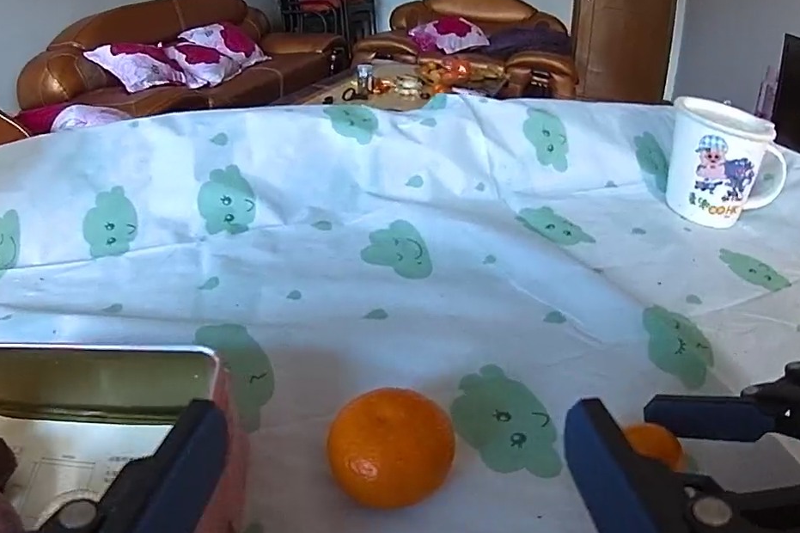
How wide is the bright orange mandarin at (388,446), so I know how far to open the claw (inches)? Around 1.8 inches
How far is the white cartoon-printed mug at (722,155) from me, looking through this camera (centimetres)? Around 36.6 centimetres
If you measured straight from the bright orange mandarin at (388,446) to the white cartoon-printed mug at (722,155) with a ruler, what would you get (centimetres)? Around 36.7 centimetres
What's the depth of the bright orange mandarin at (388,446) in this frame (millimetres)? Around 173 millimetres
